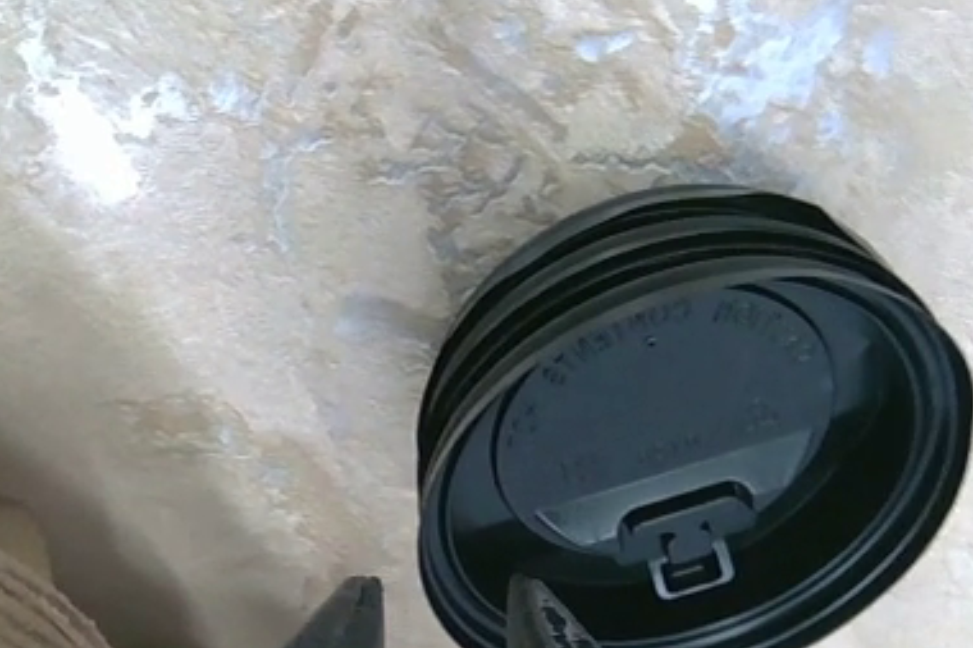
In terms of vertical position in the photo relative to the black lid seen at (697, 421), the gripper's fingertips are further down.
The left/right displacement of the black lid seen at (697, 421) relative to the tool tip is 0.04m right.
